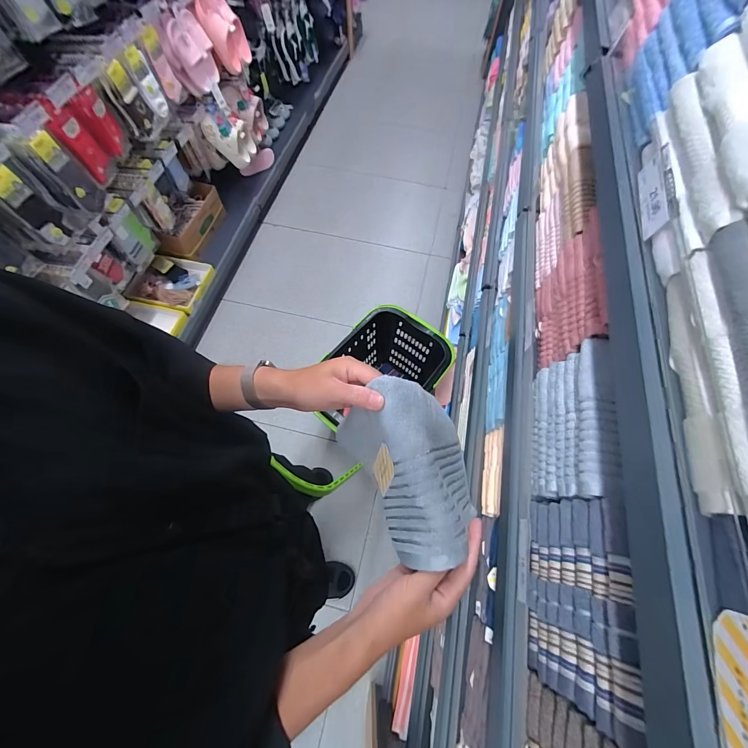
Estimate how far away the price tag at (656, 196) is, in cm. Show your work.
Opposite edges: (650, 155), (658, 232)
Physical size ≈ 8.1 cm
Size in the image = √((658 − 650)² + (232 − 155)²) = 77 px
Focal length ≈ 330 px
Distance from the camera = focal length × physical size / size in the image = 330 × 8.1 / 77 = 34.7 cm
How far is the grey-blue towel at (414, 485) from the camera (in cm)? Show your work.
Opposite edges: (369, 382), (463, 561)
Physical size ≈ 23.0 cm
Size in the image = √((463 − 369)² + (561 − 382)²) = 202 px
Distance from the camera = focal length × physical size / size in the image = 330 × 23.0 / 202 = 37.6 cm
